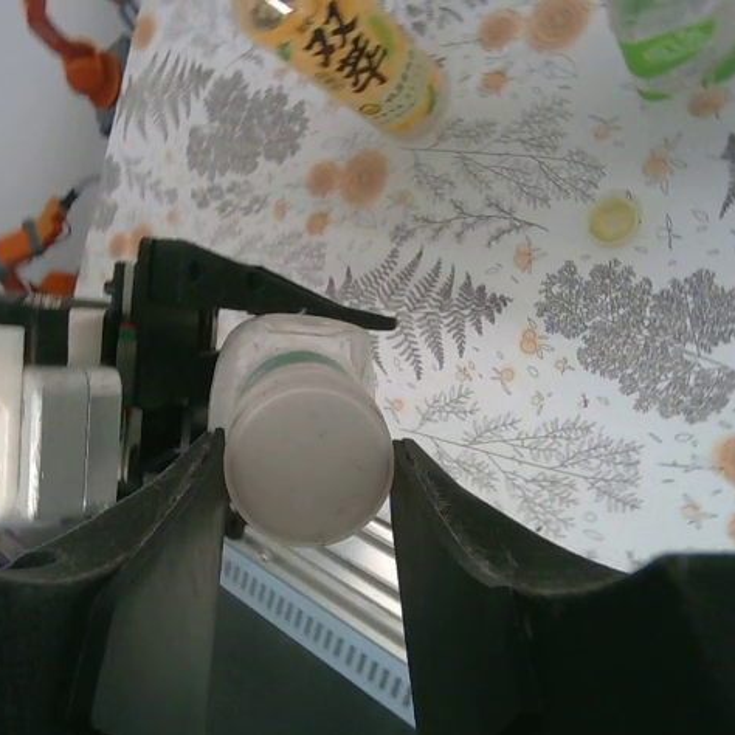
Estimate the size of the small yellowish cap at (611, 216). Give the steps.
Real span ≈ 3.1 cm
Opposite edges: (598, 203), (632, 237)
Span in pixels = √((632 - 598)² + (237 - 203)²) = 48 px
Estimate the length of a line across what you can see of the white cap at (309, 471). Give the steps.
Real span ≈ 4.2 cm
Opposite edges: (309, 365), (309, 545)
Span in pixels = 545 - 365 = 180 px
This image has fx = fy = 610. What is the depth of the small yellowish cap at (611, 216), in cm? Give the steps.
Depth = focal length × real span / span in pixels = 610 × 3.1 / 48 = 39.4 cm
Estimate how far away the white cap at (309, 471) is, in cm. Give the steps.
Depth = focal length × real span / span in pixels = 610 × 4.2 / 180 = 14.2 cm
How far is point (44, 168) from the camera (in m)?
0.73
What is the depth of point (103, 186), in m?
0.71
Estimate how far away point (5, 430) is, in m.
0.16
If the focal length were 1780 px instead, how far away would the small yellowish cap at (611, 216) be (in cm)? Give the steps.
Depth = focal length × real span / span in pixels = 1780 × 3.1 / 48 = 115.0 cm
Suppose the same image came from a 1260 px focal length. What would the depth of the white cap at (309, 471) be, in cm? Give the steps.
Depth = focal length × real span / span in pixels = 1260 × 4.2 / 180 = 29.4 cm
